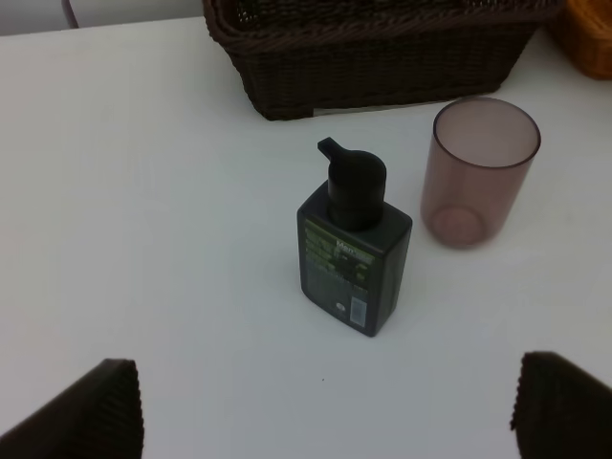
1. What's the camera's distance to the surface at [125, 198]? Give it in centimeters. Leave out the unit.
48.5
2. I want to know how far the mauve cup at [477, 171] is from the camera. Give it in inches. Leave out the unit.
14.3
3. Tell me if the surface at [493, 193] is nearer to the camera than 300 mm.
Nope.
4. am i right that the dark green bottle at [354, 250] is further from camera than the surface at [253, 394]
Nope.
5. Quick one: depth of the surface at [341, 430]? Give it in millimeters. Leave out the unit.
363
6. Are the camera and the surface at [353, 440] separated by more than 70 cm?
Nope.
